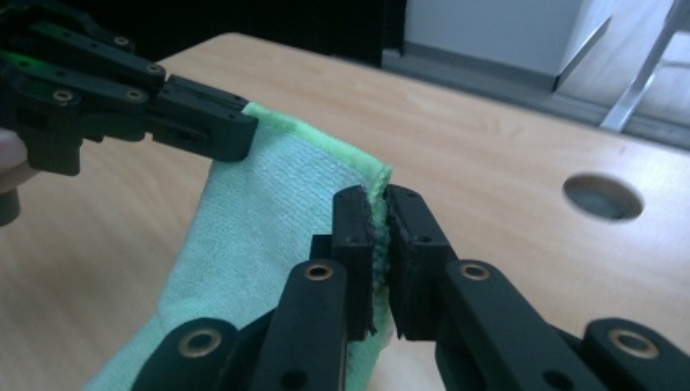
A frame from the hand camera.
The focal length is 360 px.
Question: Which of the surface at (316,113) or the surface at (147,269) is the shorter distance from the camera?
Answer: The nearer to the camera, of the surface at (316,113) and the surface at (147,269), is the surface at (147,269).

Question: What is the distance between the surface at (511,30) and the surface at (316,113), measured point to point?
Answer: The distance from the surface at (511,30) to the surface at (316,113) is 1409 mm.

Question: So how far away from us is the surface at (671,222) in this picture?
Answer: Measured from the camera, the surface at (671,222) is 233 mm away.

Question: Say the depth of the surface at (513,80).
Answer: The camera sees the surface at (513,80) at a depth of 1525 mm.

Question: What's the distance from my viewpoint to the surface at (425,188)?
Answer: In camera coordinates, the surface at (425,188) has a depth of 276 mm.

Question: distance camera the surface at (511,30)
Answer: The surface at (511,30) is at a depth of 1432 mm.

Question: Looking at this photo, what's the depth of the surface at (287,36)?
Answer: The distance between the camera and the surface at (287,36) comes out to 1150 mm.

